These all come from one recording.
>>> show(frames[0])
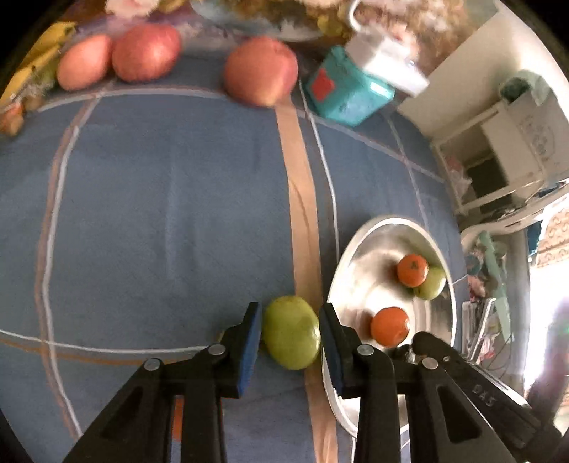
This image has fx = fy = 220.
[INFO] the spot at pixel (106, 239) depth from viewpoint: 10.8 cm.
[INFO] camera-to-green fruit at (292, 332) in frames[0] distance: 12.4 cm.
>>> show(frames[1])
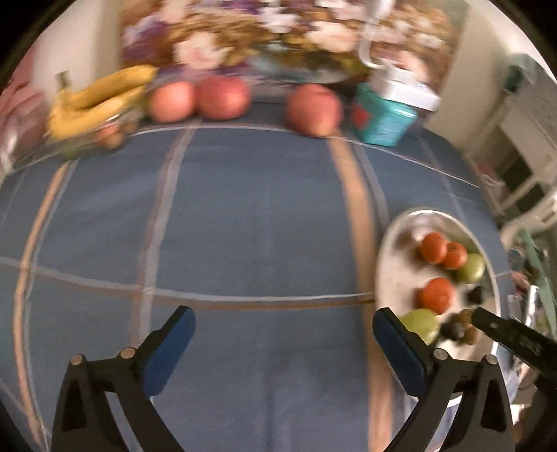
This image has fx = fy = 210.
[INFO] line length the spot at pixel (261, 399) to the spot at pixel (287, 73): 41.4 cm.
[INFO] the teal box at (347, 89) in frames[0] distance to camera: 18.8 cm.
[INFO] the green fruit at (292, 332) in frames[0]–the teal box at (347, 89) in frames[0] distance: 24.3 cm.
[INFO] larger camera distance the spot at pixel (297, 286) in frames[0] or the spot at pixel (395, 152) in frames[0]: The spot at pixel (395, 152) in frames[0].
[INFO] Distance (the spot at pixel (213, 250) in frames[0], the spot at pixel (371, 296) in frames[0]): 15.1 cm.
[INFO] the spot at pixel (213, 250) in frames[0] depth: 14.1 cm.
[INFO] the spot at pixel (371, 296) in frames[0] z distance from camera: 20.0 cm.
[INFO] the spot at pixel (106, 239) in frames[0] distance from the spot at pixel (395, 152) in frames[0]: 38.0 cm.
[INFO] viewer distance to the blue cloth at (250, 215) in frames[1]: 20.3 cm.
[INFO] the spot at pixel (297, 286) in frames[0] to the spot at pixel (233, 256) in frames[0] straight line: 5.3 cm.
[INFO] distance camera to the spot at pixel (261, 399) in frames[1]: 13.6 cm.
